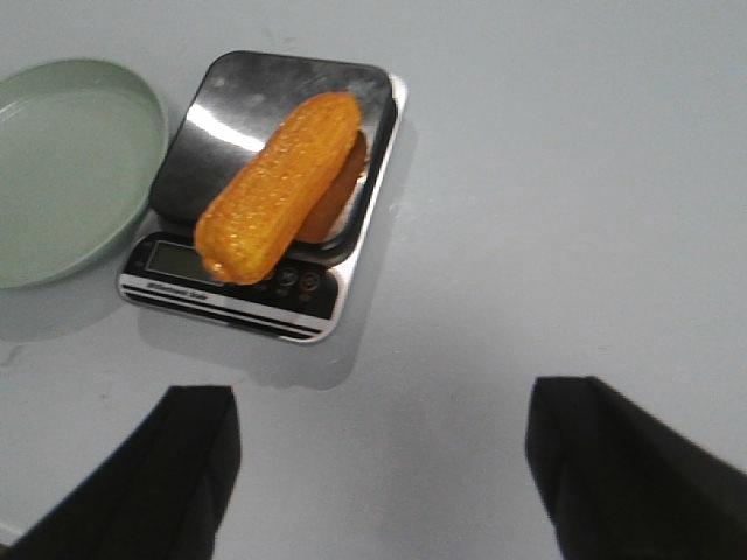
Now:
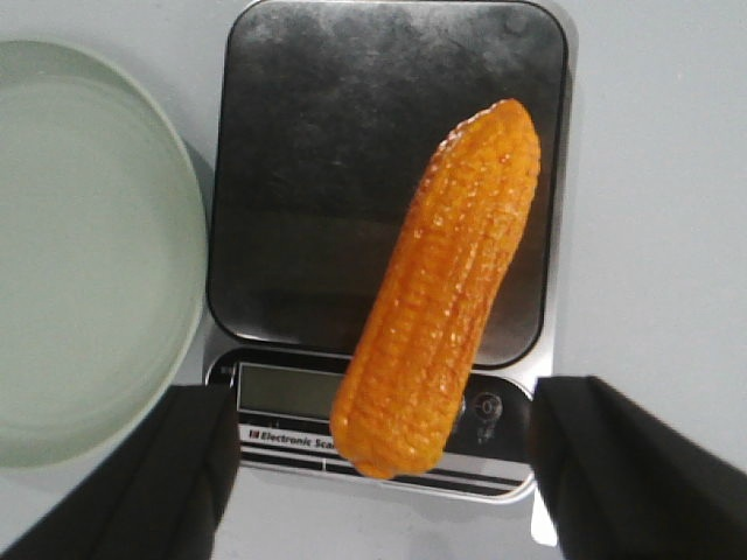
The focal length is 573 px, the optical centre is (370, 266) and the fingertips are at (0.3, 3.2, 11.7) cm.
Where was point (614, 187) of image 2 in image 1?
[423, 184]
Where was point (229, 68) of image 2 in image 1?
[205, 79]
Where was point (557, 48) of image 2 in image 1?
[386, 88]
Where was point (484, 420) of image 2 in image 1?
[306, 289]
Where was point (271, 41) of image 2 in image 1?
[232, 69]
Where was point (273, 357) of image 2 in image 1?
[180, 239]
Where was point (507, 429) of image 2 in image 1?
[318, 297]
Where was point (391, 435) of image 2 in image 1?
[227, 228]
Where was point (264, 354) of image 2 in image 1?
[174, 237]
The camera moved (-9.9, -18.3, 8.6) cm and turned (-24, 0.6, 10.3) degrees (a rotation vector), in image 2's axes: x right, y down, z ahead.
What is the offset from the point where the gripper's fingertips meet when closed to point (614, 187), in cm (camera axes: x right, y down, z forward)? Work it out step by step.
Match in image 1: (423, 184)
Lens distortion: small
Corrected for the turn = (423, 184) rotated by (24, -0.6, -10.3) degrees = (383, -102)
Shift in y = -102 - 187 = -289 px
Pixels from centre = -102 - 266 = -368 px
Depth = (focal length × move down - pixels from centre × move ahead) / shift = (573 × (-18.3) - (-368) × 8.6) / (-289) = (-10485.9 - (-3164.8)) / (-289) = -7321.1 / (-289) = 25.3 cm
Right of the camera = (x - centre x) × depth / focal length = (614 - 370) × 25.3 / 573 = 10.8 cm
Down from the camera = (y - centre y) × depth / focal length = (187 - 266) × 25.3 / 573 = -3.5 cm
From the fingertips = (right, down, depth) - fingertips = (10.8, -3.5, 25.3) - (0.3, 3.2, 11.7) = (10.5, -6.7, 13.6) cm
Would the fingertips close on that exact spot? no
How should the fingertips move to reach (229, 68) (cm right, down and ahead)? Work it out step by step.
Match in image 1: (205, 79)
Lens distortion: small
Corrected for the turn = (205, 79) rotated by (24, -0.6, -10.3) degrees = (89, -203)
Shift in y = -203 - 68 = -271 px
Pixels from centre = -203 - 266 = -469 px
Depth = (focal length × move down - pixels from centre × move ahead) / shift = (573 × (-18.3) - (-469) × 8.6) / (-271) = (-10485.9 - (-4033.4)) / (-271) = -6452.5 / (-271) = 23.8 cm
Right of the camera = (x - centre x) × depth / focal length = (229 - 370) × 23.8 / 573 = -5.9 cm
Down from the camera = (y - centre y) × depth / focal length = (68 - 266) × 23.8 / 573 = -8.2 cm
From the fingertips = (right, down, depth) - fingertips = (-5.9, -8.2, 23.8) - (0.3, 3.2, 11.7) = (-6.2, -11.4, 12.1) cm
Would the fingertips close on that exact spot? no
